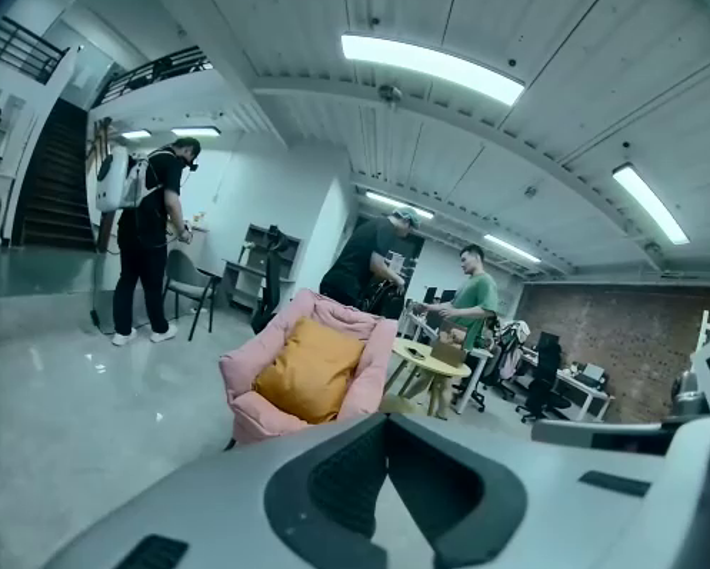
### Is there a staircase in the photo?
Yes, on the left.

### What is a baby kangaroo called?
A joey.

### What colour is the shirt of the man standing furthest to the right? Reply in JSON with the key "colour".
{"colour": "green"}

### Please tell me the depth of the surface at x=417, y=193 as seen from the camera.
It's roughly 3.62 meters from the lens.

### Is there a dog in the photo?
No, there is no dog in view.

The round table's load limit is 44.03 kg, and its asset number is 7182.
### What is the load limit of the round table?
The round table's load limit is 44.03 kg.

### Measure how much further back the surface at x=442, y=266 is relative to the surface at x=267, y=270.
Roughly 2.91 meters.

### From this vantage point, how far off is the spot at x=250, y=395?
It's about 0.72 meters away.

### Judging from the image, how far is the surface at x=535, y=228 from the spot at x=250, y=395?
approx 4.24 meters

